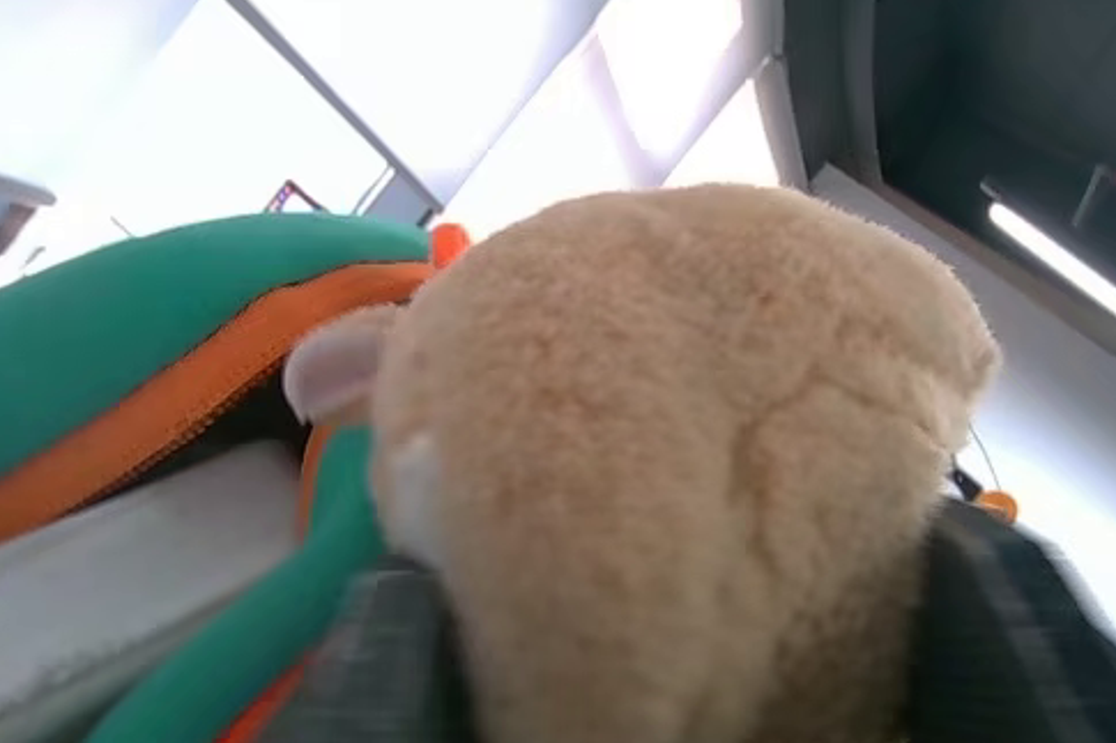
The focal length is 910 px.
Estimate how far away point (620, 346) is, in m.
0.081
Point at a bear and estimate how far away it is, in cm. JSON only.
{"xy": [666, 553], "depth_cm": 7.4}
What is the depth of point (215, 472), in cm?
11.9
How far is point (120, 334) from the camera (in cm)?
11.5
